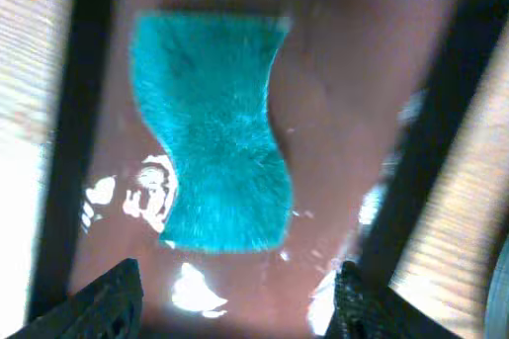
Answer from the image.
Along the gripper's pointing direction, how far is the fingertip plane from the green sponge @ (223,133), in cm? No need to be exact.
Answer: Looking down the gripper's axis, the fingertips are behind the green sponge @ (223,133) by 9 cm.
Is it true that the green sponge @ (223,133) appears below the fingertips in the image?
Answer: No.
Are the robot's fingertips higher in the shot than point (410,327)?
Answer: Yes.
